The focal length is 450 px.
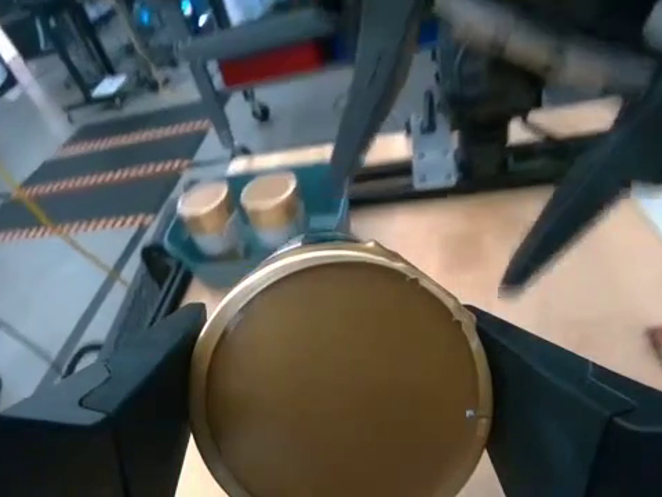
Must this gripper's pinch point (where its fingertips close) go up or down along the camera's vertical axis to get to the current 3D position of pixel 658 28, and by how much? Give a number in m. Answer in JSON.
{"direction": "up", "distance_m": 0.085}

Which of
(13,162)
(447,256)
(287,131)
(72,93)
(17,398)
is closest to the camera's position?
(447,256)

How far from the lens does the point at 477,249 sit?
485 millimetres

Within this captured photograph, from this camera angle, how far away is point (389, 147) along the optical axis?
2.179ft

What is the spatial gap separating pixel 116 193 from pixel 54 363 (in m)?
1.186

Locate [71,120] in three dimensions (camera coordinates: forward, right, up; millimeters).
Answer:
(3678, -2257, 1109)

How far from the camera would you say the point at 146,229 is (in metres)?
2.187

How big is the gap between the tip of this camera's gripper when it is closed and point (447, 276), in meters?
0.373

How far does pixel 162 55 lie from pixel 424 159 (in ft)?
12.495

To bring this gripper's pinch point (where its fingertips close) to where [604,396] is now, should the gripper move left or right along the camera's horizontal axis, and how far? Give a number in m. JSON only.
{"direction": "right", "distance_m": 0.038}

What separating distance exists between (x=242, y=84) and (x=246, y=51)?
0.627 feet

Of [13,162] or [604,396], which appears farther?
[13,162]

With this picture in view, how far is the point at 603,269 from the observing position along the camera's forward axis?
0.432 m

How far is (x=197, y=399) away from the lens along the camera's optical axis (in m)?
0.080

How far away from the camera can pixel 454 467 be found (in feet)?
0.270

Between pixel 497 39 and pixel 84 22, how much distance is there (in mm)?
4250

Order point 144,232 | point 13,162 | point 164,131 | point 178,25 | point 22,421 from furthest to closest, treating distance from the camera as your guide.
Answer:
point 13,162
point 164,131
point 144,232
point 178,25
point 22,421

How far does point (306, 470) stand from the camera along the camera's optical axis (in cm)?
8.0

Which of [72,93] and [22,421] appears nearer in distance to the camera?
[22,421]

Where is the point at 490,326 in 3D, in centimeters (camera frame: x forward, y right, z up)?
(9.2, 3.1, -1.6)

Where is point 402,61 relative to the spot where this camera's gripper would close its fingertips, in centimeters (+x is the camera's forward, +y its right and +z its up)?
(4.1, 2.3, 8.2)

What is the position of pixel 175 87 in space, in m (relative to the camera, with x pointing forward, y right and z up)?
(3.661, -1.310, 1.354)

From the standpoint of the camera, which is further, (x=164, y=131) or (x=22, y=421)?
(x=164, y=131)

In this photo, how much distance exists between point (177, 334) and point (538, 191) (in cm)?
52.7

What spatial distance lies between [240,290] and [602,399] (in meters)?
0.057

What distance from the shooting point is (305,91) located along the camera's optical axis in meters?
2.932

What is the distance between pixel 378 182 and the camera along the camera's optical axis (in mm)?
586
